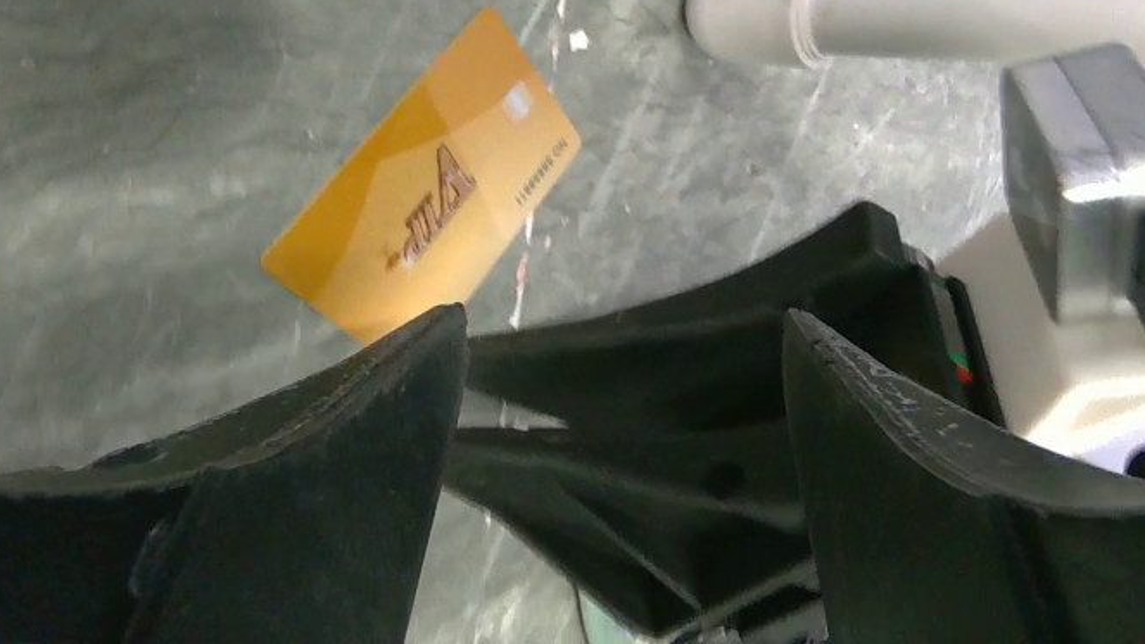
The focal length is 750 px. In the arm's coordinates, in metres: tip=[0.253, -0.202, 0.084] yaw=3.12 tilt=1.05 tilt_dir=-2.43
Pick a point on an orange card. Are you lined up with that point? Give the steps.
Orange card: at (398, 239)
Where the gripper would land if lowered vertically: (411, 255)
Gap right in the picture ≈ -0.003 m
Gap up in the picture ≈ 0.005 m
Picture right, in the arm's axes = (cos(yaw), sin(yaw)) = (cos(3.12), sin(3.12)) = (-1.000, 0.022)
Picture up, in the arm's axes = (-sin(yaw), cos(yaw)) = (-0.022, -1.000)
Move = gap right × picture right + gap up × picture up = -0.003 × (-1.000, 0.022) + 0.005 × (-0.022, -1.000) = (0.003, -0.005) m
Goal = tip + move = (0.253, -0.202) + (0.003, -0.005) = (0.256, -0.207) m
Distance to move = √(0.003² + (-0.005)²) = 0.006 m
Lined up (within 0.02 m)? 0.006 < 0.02, so yes
